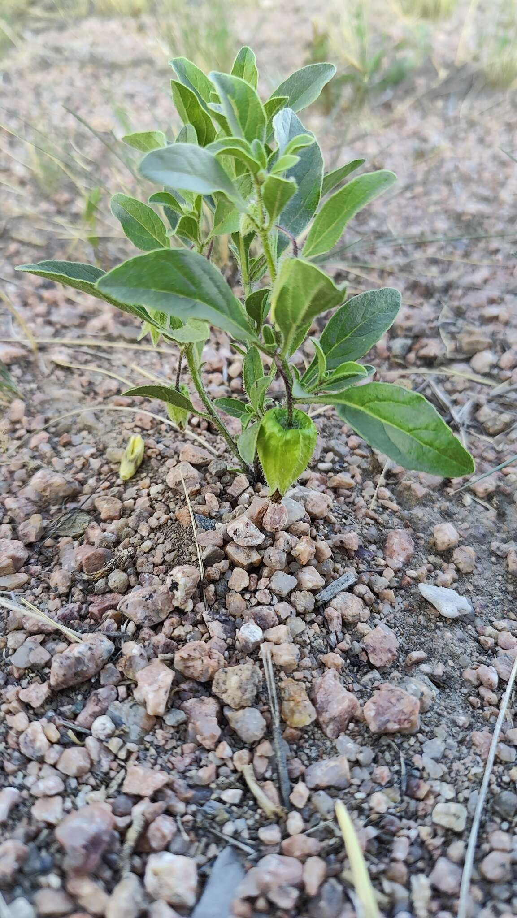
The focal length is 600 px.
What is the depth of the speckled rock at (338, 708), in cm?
18.8
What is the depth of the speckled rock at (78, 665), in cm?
19.4
